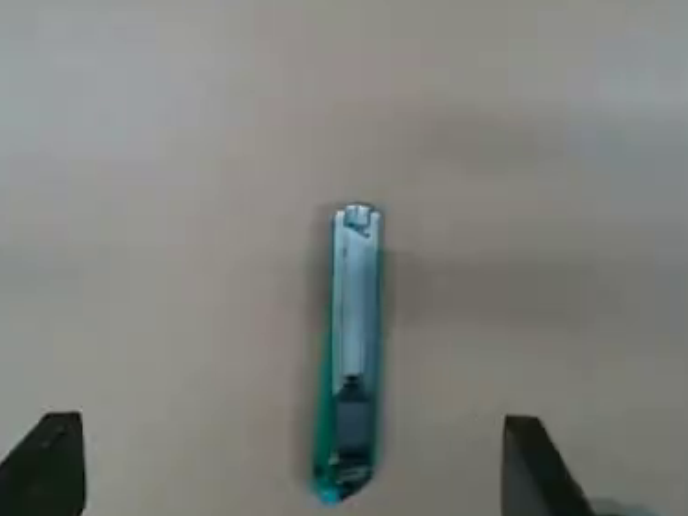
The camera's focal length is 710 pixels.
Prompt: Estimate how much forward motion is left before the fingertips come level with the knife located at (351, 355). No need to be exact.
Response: 0.22 meters.

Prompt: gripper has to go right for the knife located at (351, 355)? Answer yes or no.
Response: Yes.

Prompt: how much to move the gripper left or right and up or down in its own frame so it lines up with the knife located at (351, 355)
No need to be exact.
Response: Right by 0.01 meters, then down by 0.06 meters.

